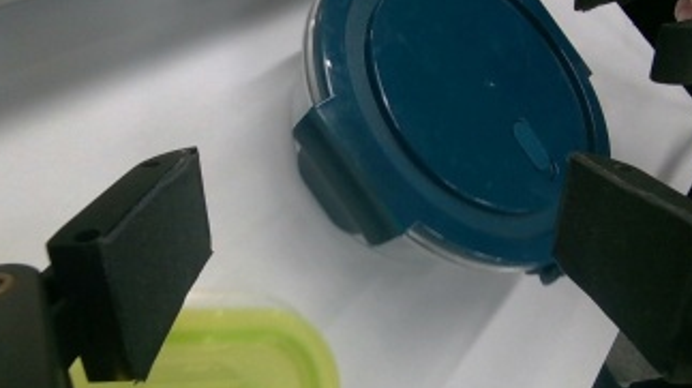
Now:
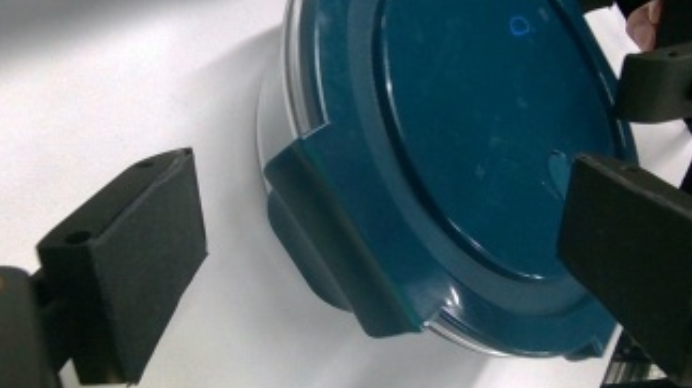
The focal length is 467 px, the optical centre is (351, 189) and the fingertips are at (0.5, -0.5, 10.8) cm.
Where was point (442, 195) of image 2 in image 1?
[421, 147]
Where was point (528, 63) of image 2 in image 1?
[496, 54]
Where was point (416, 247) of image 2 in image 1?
[400, 180]
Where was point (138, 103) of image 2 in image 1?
[207, 108]
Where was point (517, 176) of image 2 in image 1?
[484, 135]
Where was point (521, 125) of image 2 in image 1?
[489, 99]
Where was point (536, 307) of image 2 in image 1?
[503, 231]
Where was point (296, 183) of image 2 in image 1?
[314, 133]
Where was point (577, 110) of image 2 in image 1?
[543, 88]
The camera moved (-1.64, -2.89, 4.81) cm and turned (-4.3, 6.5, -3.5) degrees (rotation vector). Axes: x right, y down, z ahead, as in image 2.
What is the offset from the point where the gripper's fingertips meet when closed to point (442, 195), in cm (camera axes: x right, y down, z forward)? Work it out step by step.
Same point in image 1: (421, 147)
Lens distortion: small
With the camera's turn undone = (421, 147) rotated by (4.3, -6.5, 3.5) degrees = (371, 115)
Parallax in y = 115 − 195 = -80 px
Pixels from centre = 115 − 189 = -74 px
Depth = (focal length × move down − pixels from centre × move ahead) / parallax = (467 × (-2.89) − (-74) × 4.81) / (-80) = (-1349.63 − (-355.94)) / (-80) = -993.69 / (-80) = 12.4 cm
Right of the camera = (x − centre x) × depth / focal length = (442 − 351) × 12.4 / 467 = 2.4 cm
Down from the camera = (y − centre y) × depth / focal length = (195 − 189) × 12.4 / 467 = 0.2 cm
From the fingertips = (right, down, depth) − fingertips = (2.4, 0.2, 12.4) − (0.5, -0.5, 10.8) = (1.9, 0.7, 1.6) cm
Between the fingers? maybe
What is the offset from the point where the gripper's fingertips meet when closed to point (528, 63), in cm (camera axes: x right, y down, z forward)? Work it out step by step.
Same point in image 1: (496, 54)
Lens distortion: small
With the camera's turn undone = (496, 54) rotated by (4.3, -6.5, 3.5) degrees = (451, 27)
Parallax in x = 451 − 528 = -77 px
Pixels from centre = 451 − 351 = 100 px
Depth = (focal length × move right − pixels from centre × move ahead) / parallax = (467 × (-1.64) − 100 × 4.81) / (-77) = (-765.88 − 481) / (-77) = -1246.88 / (-77) = 16.2 cm
Right of the camera = (x − centre x) × depth / focal length = (528 − 351) × 16.2 / 467 = 6.1 cm
Down from the camera = (y − centre y) × depth / focal length = (63 − 189) × 16.2 / 467 = -4.4 cm
From the fingertips = (right, down, depth) − fingertips = (6.1, -4.4, 16.2) − (0.5, -0.5, 10.8) = (5.6, -3.9, 5.4) cm
Between the fingers? no
